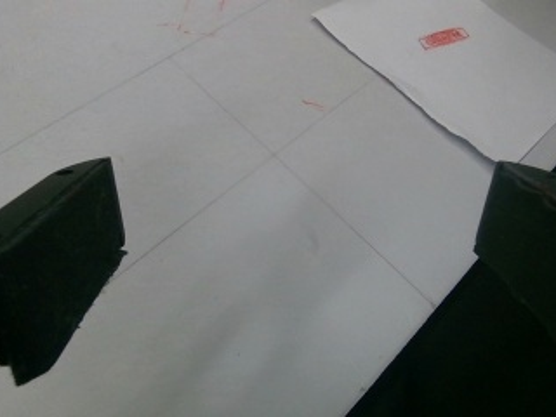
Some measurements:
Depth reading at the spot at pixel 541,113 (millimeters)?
225 millimeters
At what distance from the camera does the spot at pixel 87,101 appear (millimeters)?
204 millimeters
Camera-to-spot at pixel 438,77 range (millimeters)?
231 millimeters
